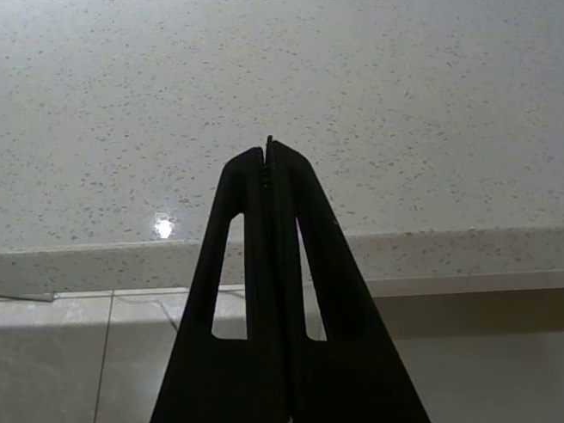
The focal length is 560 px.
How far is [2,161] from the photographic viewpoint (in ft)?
1.053

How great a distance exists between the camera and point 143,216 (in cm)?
28.8

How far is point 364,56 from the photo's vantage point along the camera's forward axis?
0.395 meters

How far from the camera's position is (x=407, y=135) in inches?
13.05

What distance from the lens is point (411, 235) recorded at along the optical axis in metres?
0.288

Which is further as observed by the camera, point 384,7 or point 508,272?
point 384,7

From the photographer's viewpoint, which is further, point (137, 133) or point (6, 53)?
point (6, 53)

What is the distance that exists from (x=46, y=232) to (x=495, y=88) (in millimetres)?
286

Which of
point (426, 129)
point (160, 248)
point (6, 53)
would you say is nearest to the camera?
point (160, 248)

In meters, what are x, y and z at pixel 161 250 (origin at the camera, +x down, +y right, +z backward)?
(0.020, -0.063, -0.283)

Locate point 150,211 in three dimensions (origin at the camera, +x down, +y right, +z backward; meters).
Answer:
(-0.001, -0.070, -0.290)

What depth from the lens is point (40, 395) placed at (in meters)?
1.047

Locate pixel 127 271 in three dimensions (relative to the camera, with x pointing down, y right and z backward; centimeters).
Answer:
(3.2, -8.4, -29.3)

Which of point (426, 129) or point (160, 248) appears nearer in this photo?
point (160, 248)

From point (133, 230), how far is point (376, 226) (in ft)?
0.404

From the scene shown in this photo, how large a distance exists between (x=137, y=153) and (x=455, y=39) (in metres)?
0.243

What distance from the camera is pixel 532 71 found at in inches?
14.79

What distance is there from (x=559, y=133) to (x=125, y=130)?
25.8cm

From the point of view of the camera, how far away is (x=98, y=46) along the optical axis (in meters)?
0.413

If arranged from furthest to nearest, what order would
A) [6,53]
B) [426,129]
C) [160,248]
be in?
[6,53] > [426,129] > [160,248]

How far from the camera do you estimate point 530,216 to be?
0.295 meters

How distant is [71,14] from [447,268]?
365mm

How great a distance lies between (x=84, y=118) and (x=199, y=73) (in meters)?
0.087
